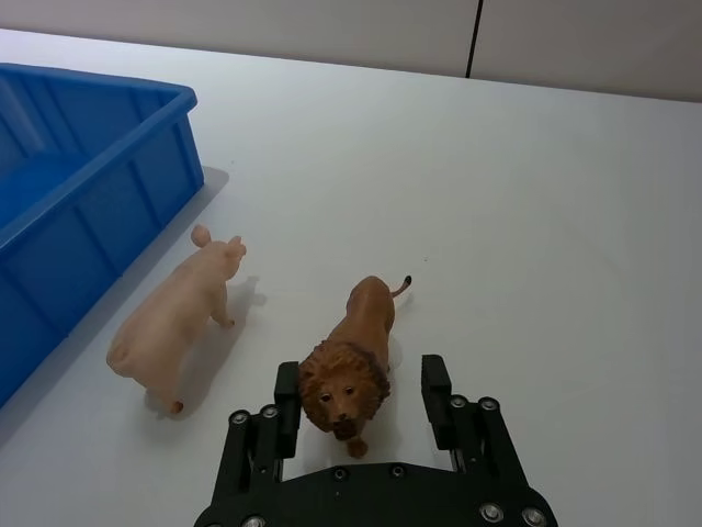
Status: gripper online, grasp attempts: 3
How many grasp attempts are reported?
3 attempts
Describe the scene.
A toy lion and a toy pig stand on a white table, with a blue plastic bin at the left. A black two-fingered gripper reaches in from the bottom, with the lion between its fingers.
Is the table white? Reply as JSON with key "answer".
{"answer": "yes"}
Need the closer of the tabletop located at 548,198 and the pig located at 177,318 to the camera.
pig
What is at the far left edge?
It is a blue plastic bin.
